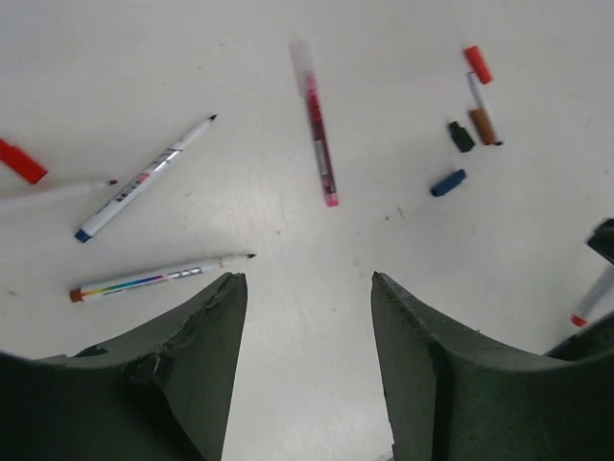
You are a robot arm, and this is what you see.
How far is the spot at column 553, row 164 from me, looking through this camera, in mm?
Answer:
That's 453 mm.
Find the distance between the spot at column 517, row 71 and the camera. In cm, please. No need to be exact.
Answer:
Looks like 42 cm.
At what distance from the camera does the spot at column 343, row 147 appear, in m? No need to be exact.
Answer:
I'd say 0.34 m.
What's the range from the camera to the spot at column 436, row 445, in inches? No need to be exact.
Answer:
Its depth is about 3 in.
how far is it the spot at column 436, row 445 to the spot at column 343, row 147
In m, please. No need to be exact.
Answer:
Best guess: 0.30 m.
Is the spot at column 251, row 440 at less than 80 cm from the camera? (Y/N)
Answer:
Y
